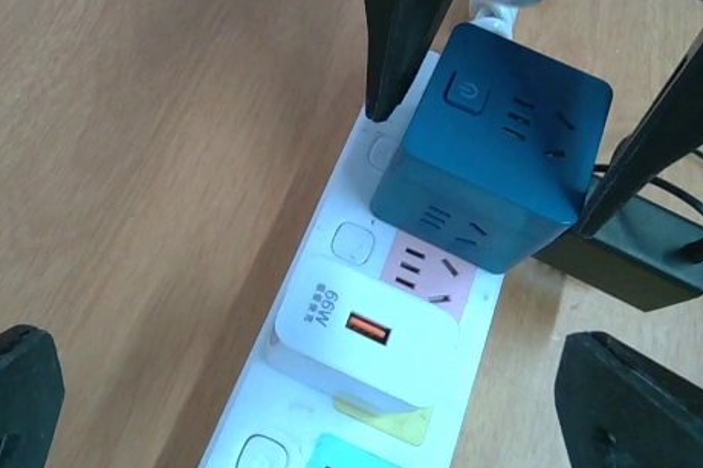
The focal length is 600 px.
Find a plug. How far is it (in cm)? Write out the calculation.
Pixel: (352, 338)
Opposite edges: (281, 303), (445, 379)
Size in pixels = sqrt((445 - 281)^2 + (379 - 303)^2) = 181 px
Actual size ≈ 5.0 cm
Distance = focal length * actual size / size in pixels = 600 * 5.0 / 181 = 16.6 cm
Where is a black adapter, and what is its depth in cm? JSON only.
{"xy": [638, 262], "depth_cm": 19.8}
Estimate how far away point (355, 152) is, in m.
0.250
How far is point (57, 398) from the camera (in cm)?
9.5
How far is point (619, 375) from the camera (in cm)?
7.7
